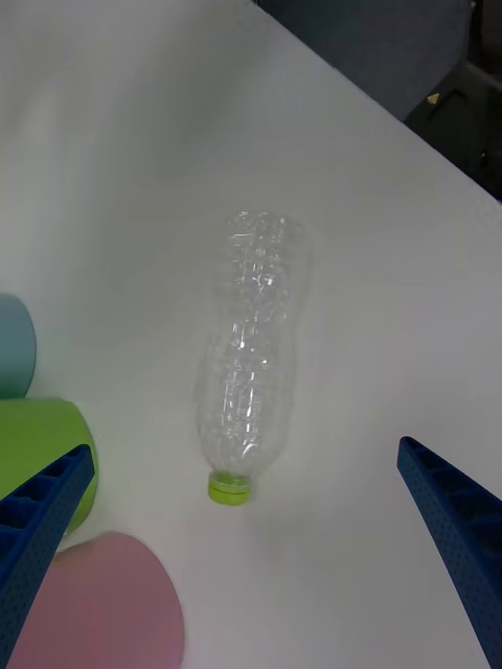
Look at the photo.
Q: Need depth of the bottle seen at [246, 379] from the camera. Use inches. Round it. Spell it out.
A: Thirteen inches
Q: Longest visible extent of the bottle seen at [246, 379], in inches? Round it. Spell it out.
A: Nine inches
